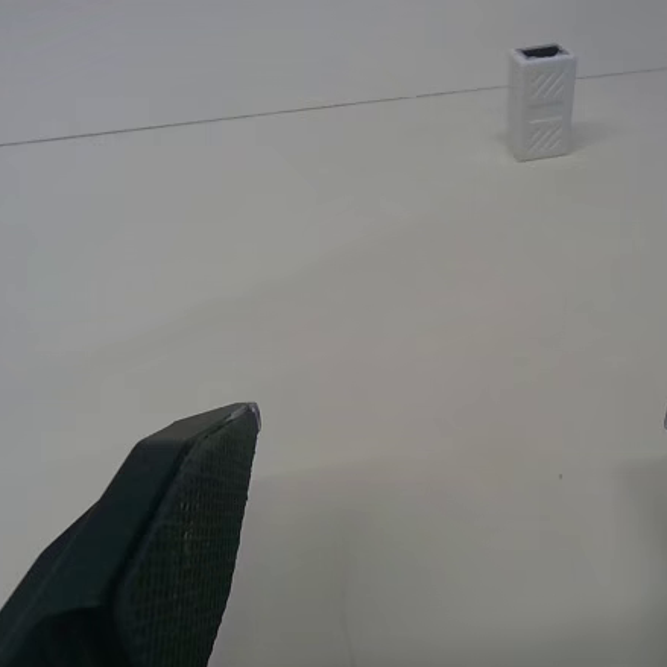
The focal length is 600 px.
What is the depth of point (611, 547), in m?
0.11
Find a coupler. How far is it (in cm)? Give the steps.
Location: (541, 102)
Opposite edges: (542, 46), (542, 158)
Apparent size = 158 - 46 = 112 px
True size ≈ 3.8 cm
Depth = focal length × true size / apparent size = 600 × 3.8 / 112 = 20.4 cm
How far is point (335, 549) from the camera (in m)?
0.11
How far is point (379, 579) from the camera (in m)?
0.11
